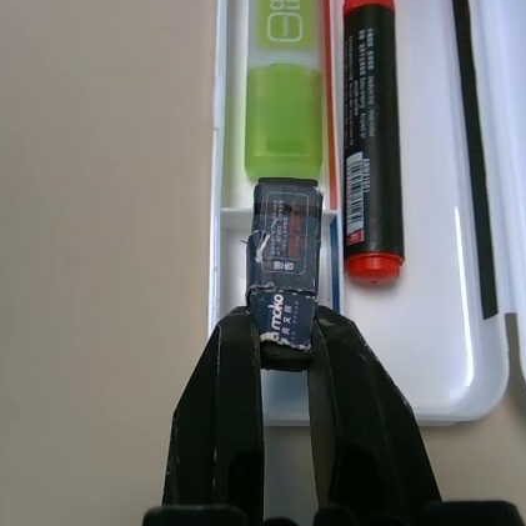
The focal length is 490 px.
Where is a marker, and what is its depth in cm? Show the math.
Position in the image: (372, 184)
Edges: (345, 141), (399, 139)
Apparent span = √((399 - 345)² + (141 - 139)²) = 54 px
Real span ≈ 1.7 cm
Depth = focal length × real span / apparent span = 490 × 1.7 / 54 = 15.4 cm
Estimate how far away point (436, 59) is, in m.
0.172
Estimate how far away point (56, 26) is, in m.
0.175
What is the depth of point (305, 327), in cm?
10.9
